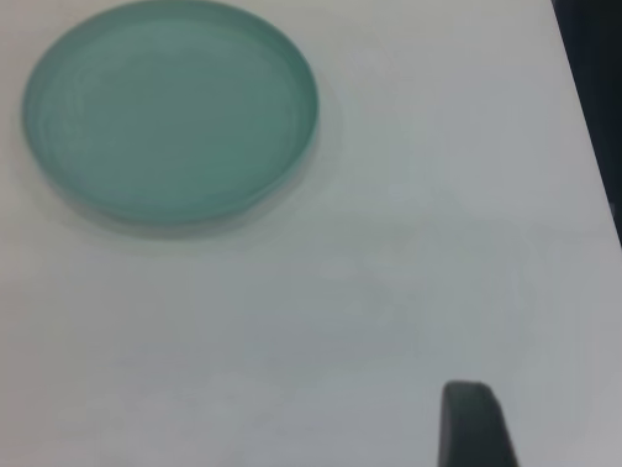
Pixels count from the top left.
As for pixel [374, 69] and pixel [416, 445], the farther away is pixel [374, 69].
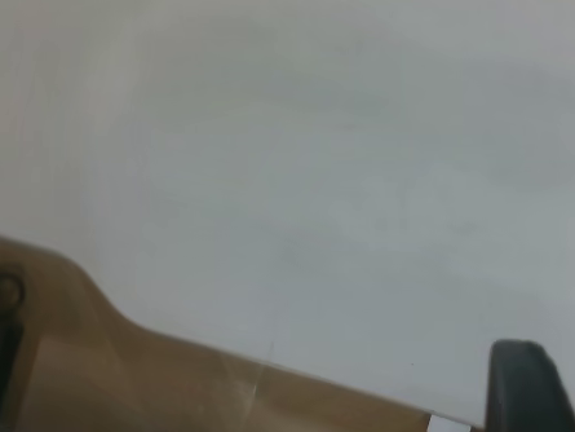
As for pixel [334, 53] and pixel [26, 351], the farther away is pixel [26, 351].
